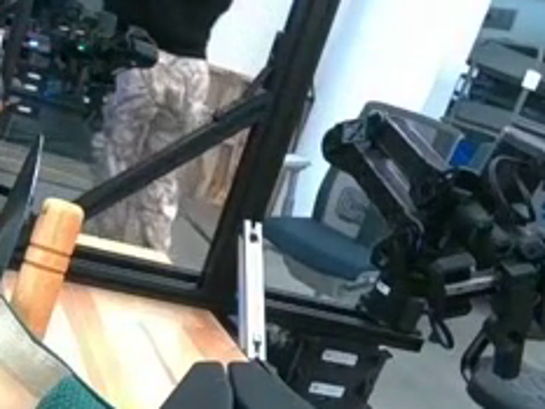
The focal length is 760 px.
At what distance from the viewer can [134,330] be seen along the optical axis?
662 mm

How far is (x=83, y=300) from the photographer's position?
0.683 m

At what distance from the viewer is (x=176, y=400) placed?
8.8 cm

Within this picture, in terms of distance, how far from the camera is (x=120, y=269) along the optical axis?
0.755m
